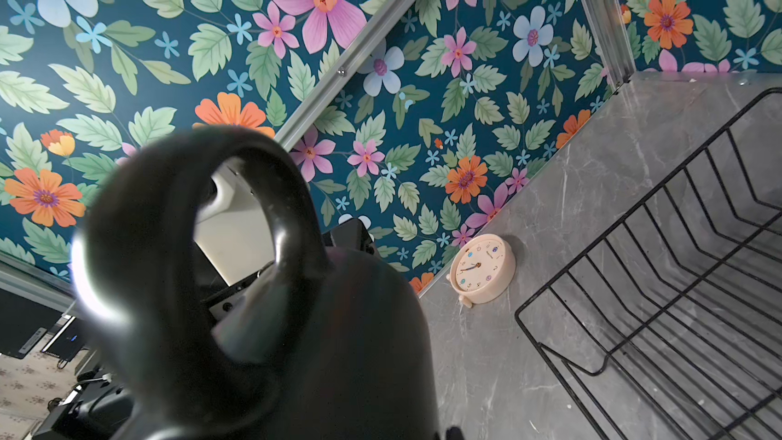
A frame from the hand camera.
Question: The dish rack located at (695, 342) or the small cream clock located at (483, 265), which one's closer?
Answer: Between the dish rack located at (695, 342) and the small cream clock located at (483, 265), the nearer to the camera turns out to be the dish rack.

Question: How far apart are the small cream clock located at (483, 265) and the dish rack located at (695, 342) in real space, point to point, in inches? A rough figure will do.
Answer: As the crow flies, the small cream clock located at (483, 265) to the dish rack located at (695, 342) is 12 in.

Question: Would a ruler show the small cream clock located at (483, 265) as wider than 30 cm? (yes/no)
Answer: no

